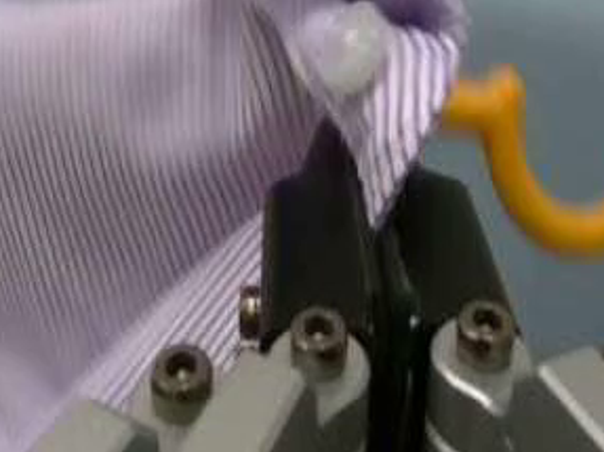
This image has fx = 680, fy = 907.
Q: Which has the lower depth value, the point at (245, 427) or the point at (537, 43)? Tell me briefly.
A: Should be the point at (245, 427).
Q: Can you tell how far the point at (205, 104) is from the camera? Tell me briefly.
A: The camera is 15 centimeters from the point at (205, 104).
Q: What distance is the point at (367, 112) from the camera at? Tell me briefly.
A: About 13 centimeters from the camera.
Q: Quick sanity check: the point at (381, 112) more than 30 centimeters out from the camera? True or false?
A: false
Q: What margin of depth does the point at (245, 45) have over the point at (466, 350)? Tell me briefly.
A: 5 centimeters, approximately.
